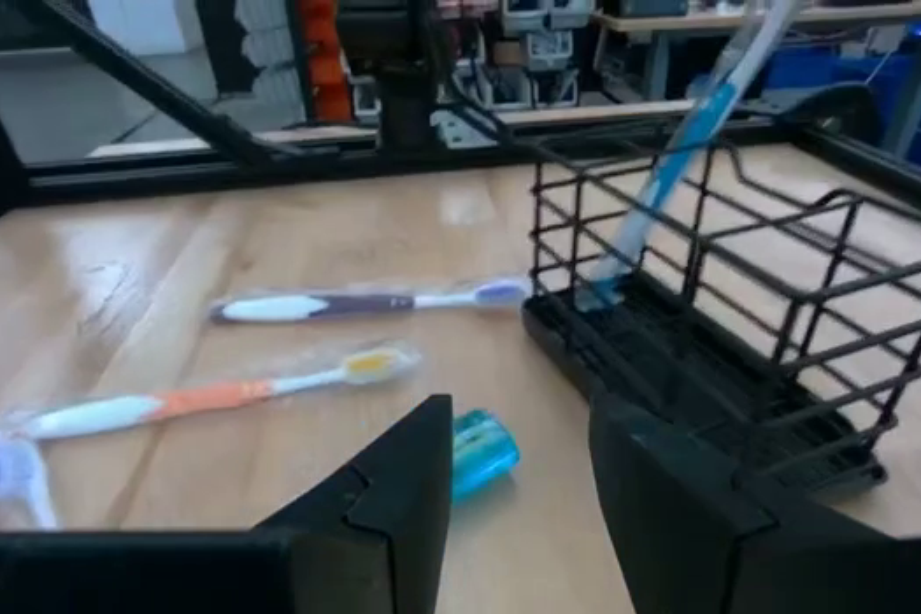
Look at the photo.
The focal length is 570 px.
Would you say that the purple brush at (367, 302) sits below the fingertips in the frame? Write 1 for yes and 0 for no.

0.

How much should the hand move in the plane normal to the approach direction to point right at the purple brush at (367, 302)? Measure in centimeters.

Move the gripper 7 centimeters left and 5 centimeters down.

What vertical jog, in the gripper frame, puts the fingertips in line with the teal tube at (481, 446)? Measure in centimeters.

The up/down move of the end effector in its own frame that lines it up with the teal tube at (481, 446) is 6 centimeters down.

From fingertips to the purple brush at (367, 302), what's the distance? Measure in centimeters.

23 centimeters from the fingertips.

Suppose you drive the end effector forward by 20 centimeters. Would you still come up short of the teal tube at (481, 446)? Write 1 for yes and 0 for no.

0

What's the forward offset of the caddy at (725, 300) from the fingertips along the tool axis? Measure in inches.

Close to 8 inches.

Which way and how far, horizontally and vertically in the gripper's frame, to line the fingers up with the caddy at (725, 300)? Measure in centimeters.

To line the gripper up with the caddy at (725, 300) in its own frame, it should move 13 centimeters right and 5 centimeters down.

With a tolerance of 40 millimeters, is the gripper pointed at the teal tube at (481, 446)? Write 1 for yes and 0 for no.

0

